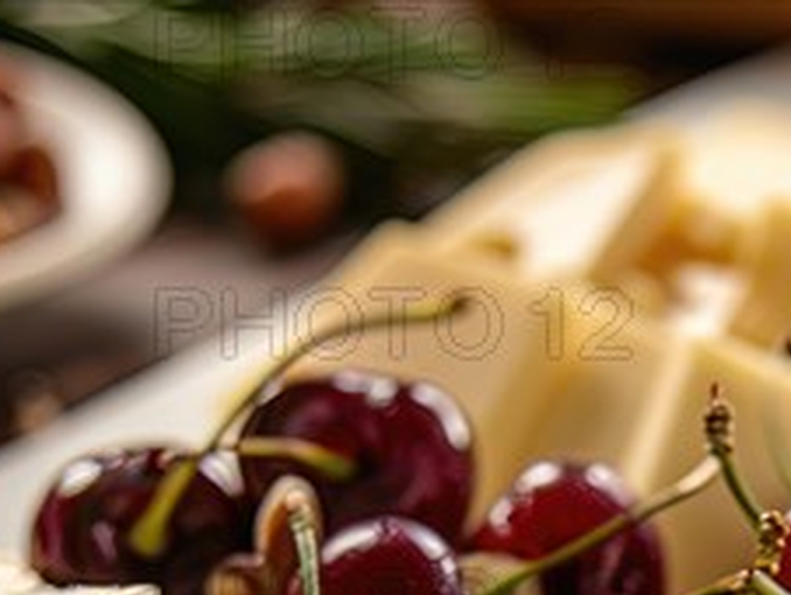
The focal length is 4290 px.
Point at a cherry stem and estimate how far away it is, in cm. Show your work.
Position in the image: (250, 400)
Opposite edges: (127, 533), (460, 292)
Size in the image = sqrt((460 - 127)**2 + (533 - 292)**2) = 411 px
Real size ~ 4.9 cm
Depth = focal length * real size / size in the image = 4290 * 4.9 / 411 = 51.1 cm
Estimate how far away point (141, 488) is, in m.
0.510
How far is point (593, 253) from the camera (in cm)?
58.9
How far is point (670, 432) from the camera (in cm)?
54.3
